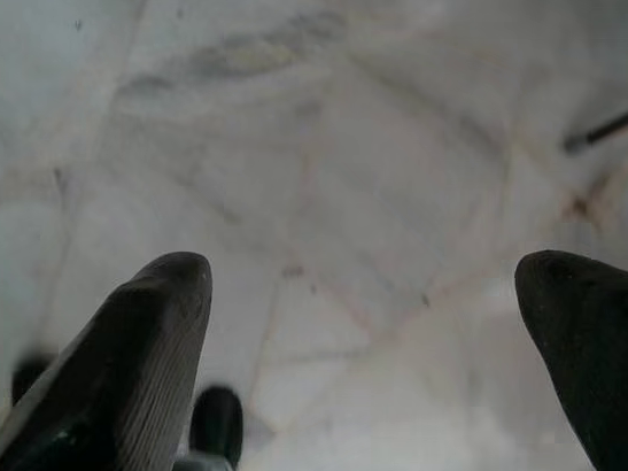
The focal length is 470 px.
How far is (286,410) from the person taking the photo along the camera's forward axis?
0.635 m

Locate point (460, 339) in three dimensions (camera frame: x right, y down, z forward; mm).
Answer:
(213, 151, 679)

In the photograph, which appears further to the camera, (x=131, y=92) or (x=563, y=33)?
(x=563, y=33)

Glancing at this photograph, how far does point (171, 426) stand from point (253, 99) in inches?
24.97

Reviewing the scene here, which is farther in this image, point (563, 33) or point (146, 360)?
point (563, 33)

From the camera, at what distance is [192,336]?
0.087m

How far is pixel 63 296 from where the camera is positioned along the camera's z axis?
61.3 centimetres

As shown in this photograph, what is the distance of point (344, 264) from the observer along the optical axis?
2.173 feet

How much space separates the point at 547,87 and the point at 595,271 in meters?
0.913

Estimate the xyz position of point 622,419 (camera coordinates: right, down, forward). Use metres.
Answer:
(0.046, 0.028, 0.071)

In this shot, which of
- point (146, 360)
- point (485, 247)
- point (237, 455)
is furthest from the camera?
point (485, 247)

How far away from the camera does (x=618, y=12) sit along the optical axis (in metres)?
0.890

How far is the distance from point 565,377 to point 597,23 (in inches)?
40.55

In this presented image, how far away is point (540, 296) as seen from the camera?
9.2 centimetres

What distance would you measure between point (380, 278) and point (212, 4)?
46.8 cm

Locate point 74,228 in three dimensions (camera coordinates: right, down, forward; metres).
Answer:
(-0.332, -0.010, 0.621)

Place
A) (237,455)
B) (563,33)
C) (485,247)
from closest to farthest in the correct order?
1. (237,455)
2. (485,247)
3. (563,33)

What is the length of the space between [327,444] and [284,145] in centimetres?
42.5

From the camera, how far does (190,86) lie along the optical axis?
65.3 centimetres

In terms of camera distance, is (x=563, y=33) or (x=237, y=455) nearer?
(x=237, y=455)

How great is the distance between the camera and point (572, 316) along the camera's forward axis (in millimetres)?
81

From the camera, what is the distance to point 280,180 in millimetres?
659

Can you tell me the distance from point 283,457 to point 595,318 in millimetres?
632
